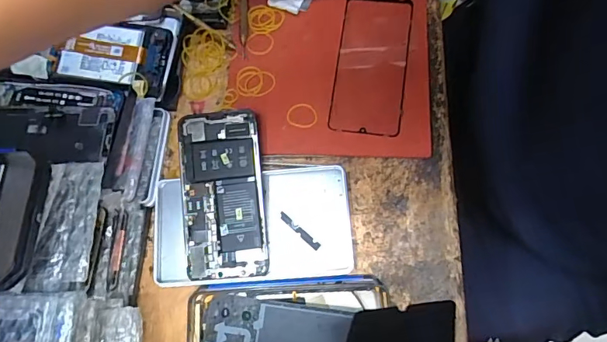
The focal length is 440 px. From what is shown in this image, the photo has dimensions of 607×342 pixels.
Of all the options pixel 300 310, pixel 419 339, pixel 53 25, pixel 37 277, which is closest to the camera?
pixel 53 25

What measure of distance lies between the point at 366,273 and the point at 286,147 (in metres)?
0.14

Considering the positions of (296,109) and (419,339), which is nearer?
(419,339)

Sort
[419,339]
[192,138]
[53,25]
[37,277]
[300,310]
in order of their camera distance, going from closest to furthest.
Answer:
[53,25]
[419,339]
[37,277]
[300,310]
[192,138]

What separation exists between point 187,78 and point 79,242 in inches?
8.37

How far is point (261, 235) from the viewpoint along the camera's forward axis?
0.40 metres

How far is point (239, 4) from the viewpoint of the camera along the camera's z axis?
470 mm

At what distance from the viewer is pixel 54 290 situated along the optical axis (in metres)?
0.30

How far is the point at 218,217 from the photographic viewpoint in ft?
1.33

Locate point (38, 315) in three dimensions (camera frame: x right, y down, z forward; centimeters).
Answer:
(-16.2, 8.8, 26.7)

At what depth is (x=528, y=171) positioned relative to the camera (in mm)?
384

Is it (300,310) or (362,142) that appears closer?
(300,310)

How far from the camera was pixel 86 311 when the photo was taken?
306 millimetres

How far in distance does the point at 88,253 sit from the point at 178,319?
4.70 inches

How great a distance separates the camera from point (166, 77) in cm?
44.0

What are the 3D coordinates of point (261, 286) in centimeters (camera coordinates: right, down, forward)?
(-3.7, 10.2, 38.6)

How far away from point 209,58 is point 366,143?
189mm

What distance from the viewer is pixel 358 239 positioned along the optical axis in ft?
1.31

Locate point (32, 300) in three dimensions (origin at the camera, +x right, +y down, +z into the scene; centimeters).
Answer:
(-16.9, 8.1, 27.2)

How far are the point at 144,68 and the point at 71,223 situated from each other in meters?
0.18

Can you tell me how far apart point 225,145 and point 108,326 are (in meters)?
0.18

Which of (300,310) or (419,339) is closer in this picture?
(419,339)

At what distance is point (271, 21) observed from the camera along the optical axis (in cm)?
46.1
